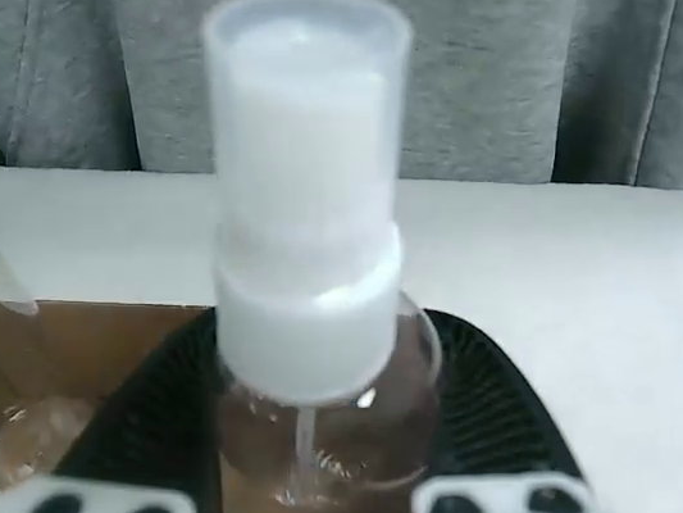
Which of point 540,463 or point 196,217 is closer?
point 540,463

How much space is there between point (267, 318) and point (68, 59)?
0.689ft

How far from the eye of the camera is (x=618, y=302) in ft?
0.766

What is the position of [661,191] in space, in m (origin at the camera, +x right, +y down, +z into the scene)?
(0.154, -0.031, 0.279)

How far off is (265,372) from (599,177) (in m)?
0.228

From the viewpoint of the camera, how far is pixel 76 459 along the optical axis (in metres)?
0.083

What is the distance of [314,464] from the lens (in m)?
0.106

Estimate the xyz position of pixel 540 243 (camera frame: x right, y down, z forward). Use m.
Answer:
(0.088, -0.006, 0.257)

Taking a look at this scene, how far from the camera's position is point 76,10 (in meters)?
0.227

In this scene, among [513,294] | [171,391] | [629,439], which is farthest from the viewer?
[513,294]

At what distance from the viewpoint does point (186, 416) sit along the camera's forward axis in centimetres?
9.6

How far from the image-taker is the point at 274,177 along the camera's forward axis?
3.13 inches

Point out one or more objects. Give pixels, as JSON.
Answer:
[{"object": "clear spray bottle", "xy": [310, 284]}]

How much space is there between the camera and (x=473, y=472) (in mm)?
86

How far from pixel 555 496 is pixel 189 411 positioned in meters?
0.058

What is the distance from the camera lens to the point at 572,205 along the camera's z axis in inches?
10.73

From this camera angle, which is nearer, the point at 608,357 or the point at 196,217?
the point at 608,357

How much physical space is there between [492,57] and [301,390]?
157 millimetres
